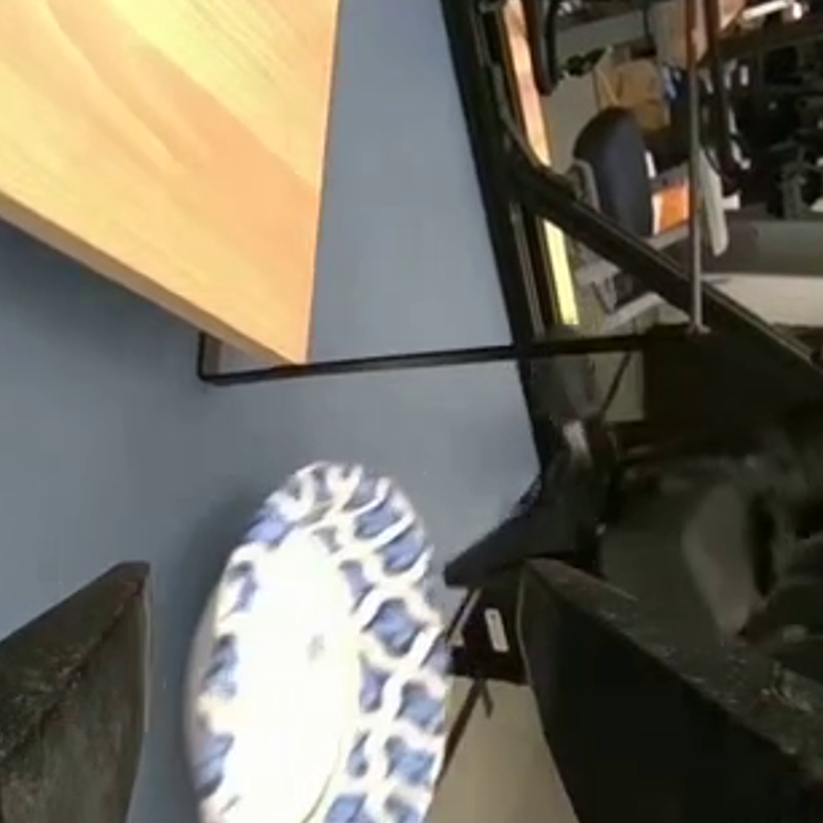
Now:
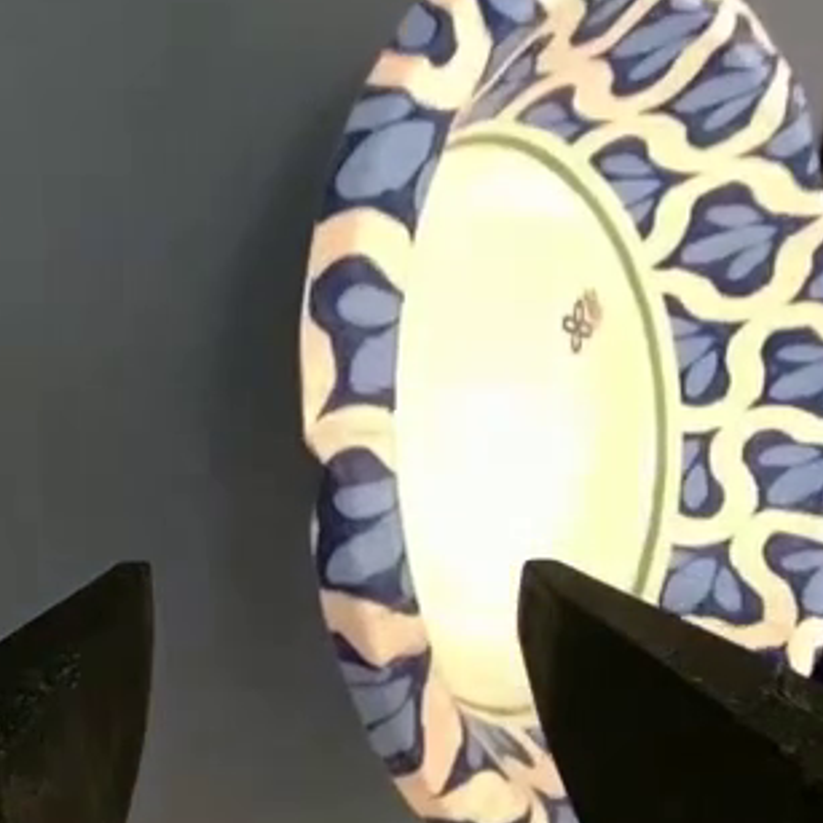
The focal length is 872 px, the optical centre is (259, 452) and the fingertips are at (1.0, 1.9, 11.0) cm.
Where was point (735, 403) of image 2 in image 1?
[385, 715]
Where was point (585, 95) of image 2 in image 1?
[342, 533]
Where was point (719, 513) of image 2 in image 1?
[365, 776]
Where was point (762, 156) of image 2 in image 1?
[415, 588]
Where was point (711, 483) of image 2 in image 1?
[364, 759]
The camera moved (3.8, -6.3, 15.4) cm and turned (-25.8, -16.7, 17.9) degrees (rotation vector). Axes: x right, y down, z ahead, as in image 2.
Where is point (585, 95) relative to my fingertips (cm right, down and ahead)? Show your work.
Same point in image 1: (342, 533)
Lens distortion: too large to triangulate
Depth by eye ≈ 19.3 cm
Right of the camera = (x - centre x) × depth / focal length = (585 - 259) × 19.3 / 872 = 7.2 cm
Down from the camera = (y - centre y) × depth / focal length = (95 - 452) × 19.3 / 872 = -7.9 cm
Offset = (right, down, depth) - fingertips = (7.2, -7.9, 19.3) - (1.0, 1.9, 11.0) = (6.2, -9.8, 8.3) cm
Between the fingers? no
